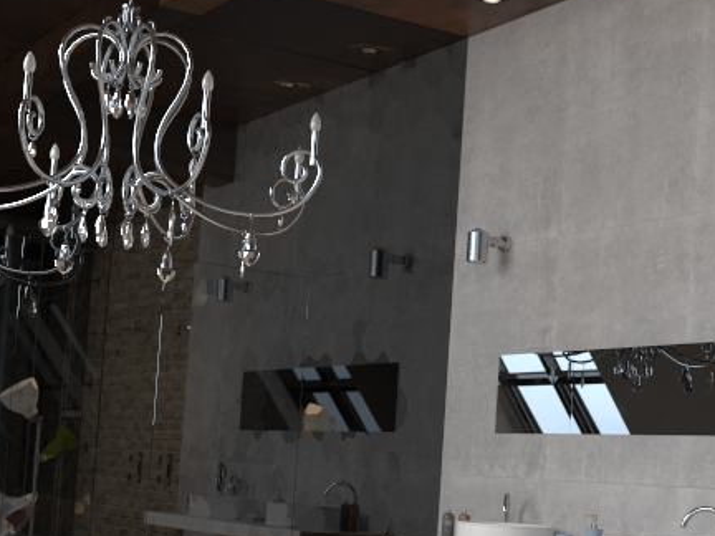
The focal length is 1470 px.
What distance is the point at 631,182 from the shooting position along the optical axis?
21.1 ft

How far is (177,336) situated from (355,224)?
111 centimetres

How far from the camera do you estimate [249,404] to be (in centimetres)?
688

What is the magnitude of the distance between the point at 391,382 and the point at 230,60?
5.71 feet

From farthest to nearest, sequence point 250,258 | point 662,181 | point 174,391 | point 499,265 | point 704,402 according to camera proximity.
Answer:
point 499,265
point 174,391
point 662,181
point 704,402
point 250,258

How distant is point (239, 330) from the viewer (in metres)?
6.89

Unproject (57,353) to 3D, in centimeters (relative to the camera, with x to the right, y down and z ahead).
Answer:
(-131, 37, 643)

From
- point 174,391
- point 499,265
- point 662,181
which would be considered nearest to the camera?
point 662,181

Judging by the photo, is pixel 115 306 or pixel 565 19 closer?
pixel 115 306

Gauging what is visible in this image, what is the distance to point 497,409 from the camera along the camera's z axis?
7.04 metres

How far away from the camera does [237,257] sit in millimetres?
6918

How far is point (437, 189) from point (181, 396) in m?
1.77

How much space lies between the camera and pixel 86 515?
643cm

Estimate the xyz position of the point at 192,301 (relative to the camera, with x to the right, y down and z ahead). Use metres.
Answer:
(-0.76, 0.16, 6.78)

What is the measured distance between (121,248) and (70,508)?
1.18m

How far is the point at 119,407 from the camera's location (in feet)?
21.5

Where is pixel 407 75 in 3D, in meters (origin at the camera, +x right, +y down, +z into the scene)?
(0.26, -0.96, 7.50)

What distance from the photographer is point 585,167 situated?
22.1 ft

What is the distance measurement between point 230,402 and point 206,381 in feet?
0.53

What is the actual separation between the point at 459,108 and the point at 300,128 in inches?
37.5

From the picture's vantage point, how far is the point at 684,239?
20.0 feet

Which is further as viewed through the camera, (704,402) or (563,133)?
(563,133)

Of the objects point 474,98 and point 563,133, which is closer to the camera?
point 563,133
